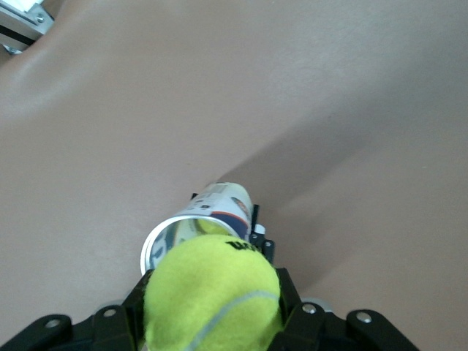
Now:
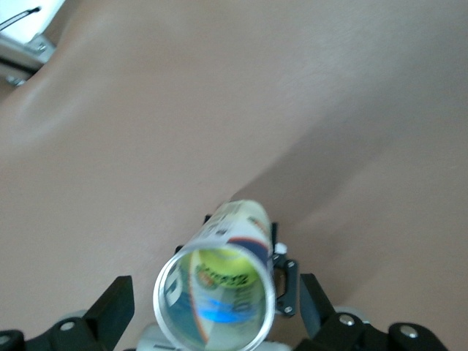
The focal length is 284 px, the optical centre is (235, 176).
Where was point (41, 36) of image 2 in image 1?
[40, 6]
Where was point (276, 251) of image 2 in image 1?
[255, 231]
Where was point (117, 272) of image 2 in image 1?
[104, 243]
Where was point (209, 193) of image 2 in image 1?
[197, 174]
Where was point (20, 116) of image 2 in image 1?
[15, 85]
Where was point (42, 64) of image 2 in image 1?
[40, 35]
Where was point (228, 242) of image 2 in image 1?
[211, 215]
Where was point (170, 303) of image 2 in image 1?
[155, 267]
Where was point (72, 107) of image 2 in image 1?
[68, 80]
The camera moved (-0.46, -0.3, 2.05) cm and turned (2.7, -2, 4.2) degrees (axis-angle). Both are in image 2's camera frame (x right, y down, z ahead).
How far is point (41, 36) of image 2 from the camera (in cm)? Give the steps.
Match in image 1: (40, 6)
Lens distortion: small
Without the rotation = (40, 6) rotated by (-2.7, 2, -4.2) degrees = (48, 41)
Parallax in x = 48 - 41 = 7 px, too small to triangulate
Estimated depth ≈ 36.6 cm
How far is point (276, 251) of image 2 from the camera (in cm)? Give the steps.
Match in image 1: (255, 231)
Lens distortion: small
Without the rotation = (255, 231) rotated by (-2.7, 2, -4.2) degrees = (270, 243)
Parallax in y = 243 - 251 = -8 px, too small to triangulate
Estimated depth ≈ 31.2 cm
